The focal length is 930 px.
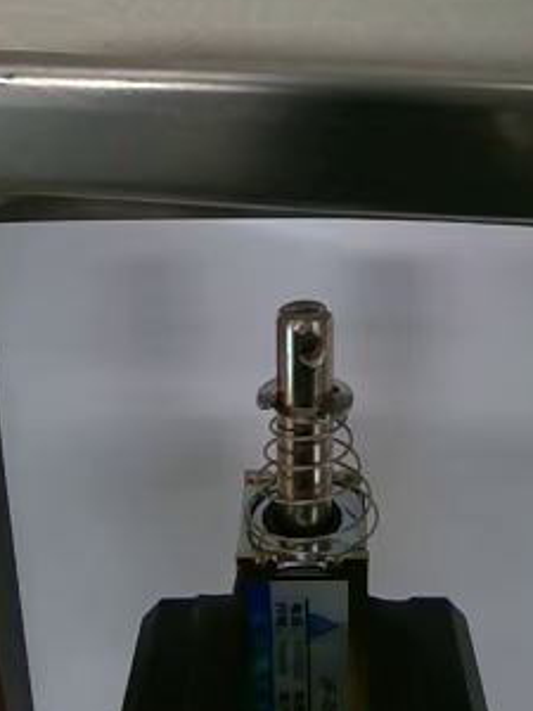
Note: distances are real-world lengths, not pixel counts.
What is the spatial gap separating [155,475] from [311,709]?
3.8 centimetres

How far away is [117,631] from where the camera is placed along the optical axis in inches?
5.70

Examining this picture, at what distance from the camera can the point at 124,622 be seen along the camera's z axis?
14.4 cm

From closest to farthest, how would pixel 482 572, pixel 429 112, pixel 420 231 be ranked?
pixel 429 112 → pixel 420 231 → pixel 482 572

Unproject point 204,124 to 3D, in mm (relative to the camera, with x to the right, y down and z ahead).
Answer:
(-5, -19, 76)

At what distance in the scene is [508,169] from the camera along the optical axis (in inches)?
3.02

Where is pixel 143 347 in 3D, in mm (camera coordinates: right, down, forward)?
(-15, -1, 120)

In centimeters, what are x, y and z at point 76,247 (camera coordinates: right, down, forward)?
(-2.3, -1.3, 11.3)

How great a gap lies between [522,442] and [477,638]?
34mm

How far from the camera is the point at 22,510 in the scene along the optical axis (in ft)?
0.439

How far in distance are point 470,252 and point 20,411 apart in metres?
0.061

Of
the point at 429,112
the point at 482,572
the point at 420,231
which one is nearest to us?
the point at 429,112

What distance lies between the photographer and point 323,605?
0.342 feet

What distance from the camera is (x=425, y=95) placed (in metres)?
0.074

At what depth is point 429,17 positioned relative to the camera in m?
0.100

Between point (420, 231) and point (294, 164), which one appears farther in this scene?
point (420, 231)

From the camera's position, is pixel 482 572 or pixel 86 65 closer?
pixel 86 65

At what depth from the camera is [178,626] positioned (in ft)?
0.346

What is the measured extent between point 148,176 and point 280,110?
1.3 centimetres

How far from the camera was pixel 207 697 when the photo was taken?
9.6cm

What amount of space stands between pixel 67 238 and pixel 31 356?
0.018 metres

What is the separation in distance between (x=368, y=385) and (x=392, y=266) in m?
0.017
